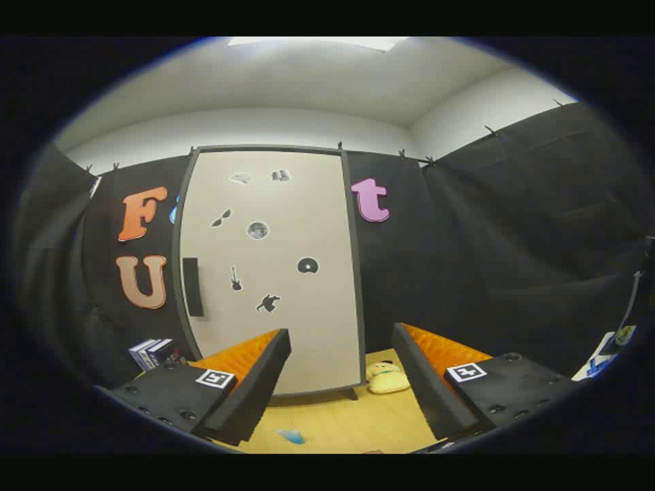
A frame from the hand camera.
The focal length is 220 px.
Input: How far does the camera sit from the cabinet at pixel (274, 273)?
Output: around 16.8 inches
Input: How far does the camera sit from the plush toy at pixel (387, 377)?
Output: around 21.2 inches
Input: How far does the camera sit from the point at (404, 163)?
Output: around 49.3 inches
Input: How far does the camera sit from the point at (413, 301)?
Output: around 41.1 inches
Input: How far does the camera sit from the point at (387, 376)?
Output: around 21.4 inches
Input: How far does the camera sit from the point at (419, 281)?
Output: around 42.2 inches
